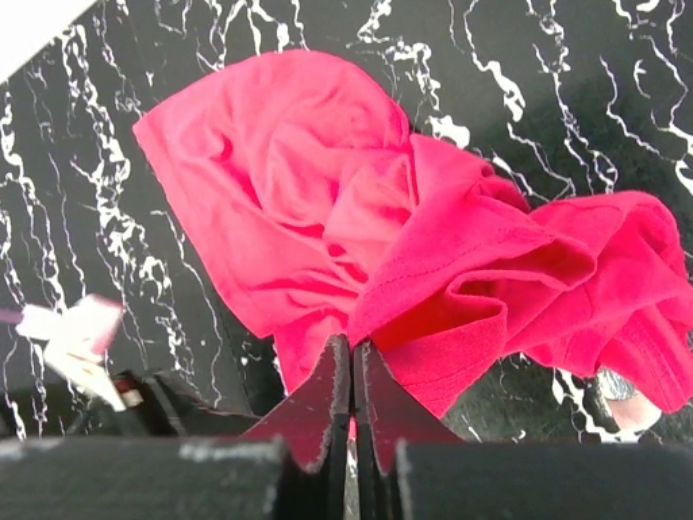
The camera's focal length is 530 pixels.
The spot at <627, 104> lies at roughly 36.3 cm from the camera.
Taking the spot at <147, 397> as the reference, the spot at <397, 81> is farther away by 10.6 cm.
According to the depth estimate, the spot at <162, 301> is 51.6 cm from the camera.
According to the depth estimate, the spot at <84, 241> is 57.1 cm from the camera.
